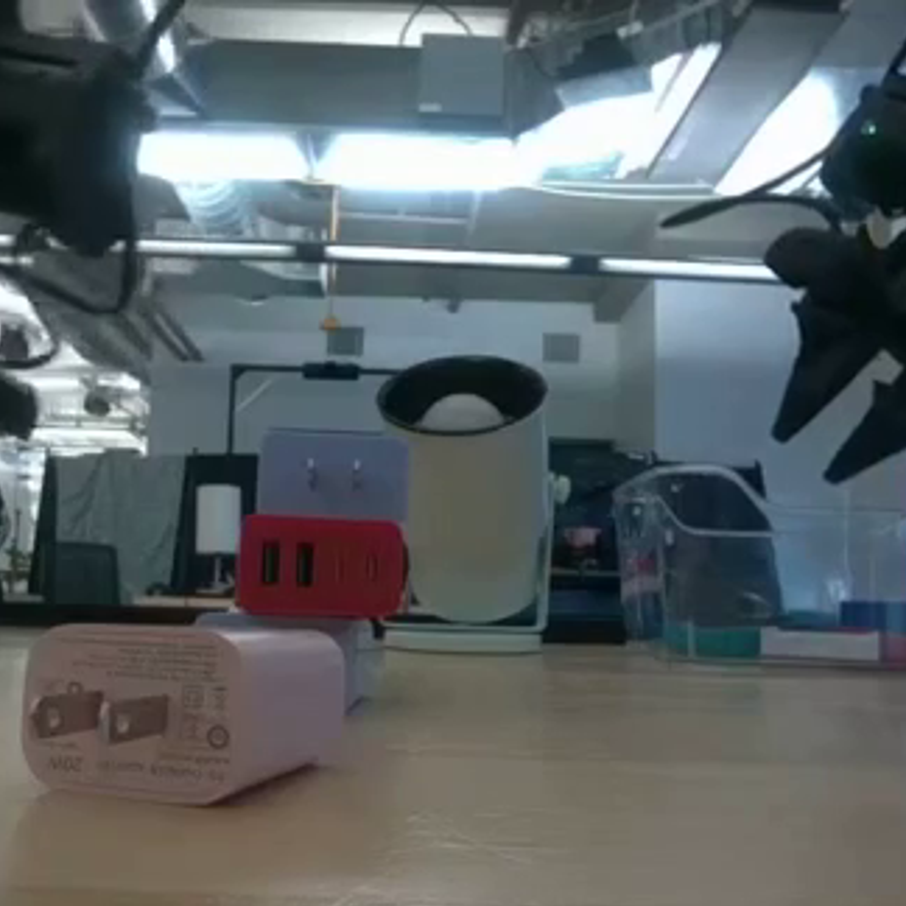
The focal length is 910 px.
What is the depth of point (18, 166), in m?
0.322
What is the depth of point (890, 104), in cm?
53.8
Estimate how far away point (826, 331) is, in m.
0.518
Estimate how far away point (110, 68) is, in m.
0.335
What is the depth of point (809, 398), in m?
0.515
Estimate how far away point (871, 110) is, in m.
0.542
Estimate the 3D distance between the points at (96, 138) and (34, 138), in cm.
2.4
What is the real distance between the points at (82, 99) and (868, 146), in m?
0.450
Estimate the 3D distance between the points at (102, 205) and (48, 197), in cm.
2.5
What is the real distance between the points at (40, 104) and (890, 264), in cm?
46.3
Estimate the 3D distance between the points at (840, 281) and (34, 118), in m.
0.385
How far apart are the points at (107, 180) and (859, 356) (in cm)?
39.2
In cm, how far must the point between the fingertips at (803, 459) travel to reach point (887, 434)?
4.9
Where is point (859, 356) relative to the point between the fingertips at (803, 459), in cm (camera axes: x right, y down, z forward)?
0.8, -5.4, -5.1
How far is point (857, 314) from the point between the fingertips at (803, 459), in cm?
9.4
